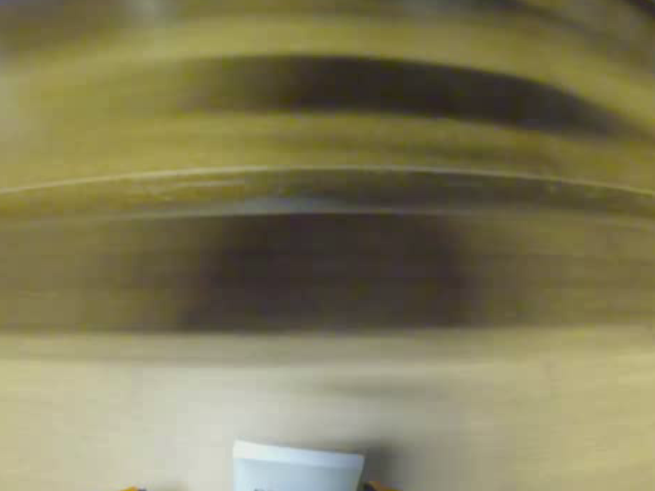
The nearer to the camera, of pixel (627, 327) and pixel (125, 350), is pixel (125, 350).
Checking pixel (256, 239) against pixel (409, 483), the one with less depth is pixel (409, 483).
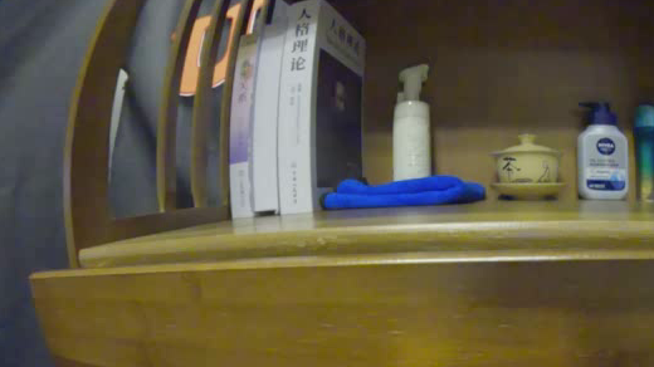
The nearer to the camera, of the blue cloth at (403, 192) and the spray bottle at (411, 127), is the blue cloth.
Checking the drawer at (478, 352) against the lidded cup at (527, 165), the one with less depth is the drawer.
